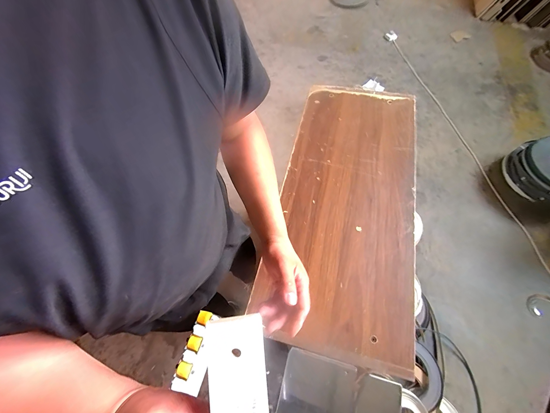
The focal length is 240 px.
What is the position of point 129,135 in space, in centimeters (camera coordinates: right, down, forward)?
(-11.7, -5.7, 18.9)

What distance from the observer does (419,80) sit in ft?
6.933

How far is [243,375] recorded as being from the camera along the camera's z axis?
251mm

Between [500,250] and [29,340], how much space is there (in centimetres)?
186.1

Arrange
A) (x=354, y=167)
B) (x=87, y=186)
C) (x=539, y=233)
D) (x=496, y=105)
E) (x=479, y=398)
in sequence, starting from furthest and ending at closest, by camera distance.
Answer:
(x=496, y=105), (x=539, y=233), (x=479, y=398), (x=354, y=167), (x=87, y=186)

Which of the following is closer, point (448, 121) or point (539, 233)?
point (539, 233)

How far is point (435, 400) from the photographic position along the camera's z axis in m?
1.086

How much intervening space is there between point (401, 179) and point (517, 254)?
1.257 meters

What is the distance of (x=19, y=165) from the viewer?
14.6cm

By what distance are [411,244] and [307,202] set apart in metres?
0.269

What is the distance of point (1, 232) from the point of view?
155mm

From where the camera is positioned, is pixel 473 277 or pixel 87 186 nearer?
pixel 87 186

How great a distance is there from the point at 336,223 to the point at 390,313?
0.225m

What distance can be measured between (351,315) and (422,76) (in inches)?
95.34

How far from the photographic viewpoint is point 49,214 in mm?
170

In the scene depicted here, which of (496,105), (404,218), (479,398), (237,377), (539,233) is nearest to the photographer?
(237,377)

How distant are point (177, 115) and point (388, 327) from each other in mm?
539

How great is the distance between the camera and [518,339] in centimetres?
128.9

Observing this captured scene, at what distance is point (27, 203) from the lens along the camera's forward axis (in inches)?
6.21

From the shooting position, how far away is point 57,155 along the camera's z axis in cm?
15.8

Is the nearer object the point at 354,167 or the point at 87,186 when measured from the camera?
the point at 87,186

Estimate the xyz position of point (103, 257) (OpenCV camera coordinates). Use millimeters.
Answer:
(-158, 47, 217)

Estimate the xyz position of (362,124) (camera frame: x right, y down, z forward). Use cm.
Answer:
(27.5, -25.7, 73.8)
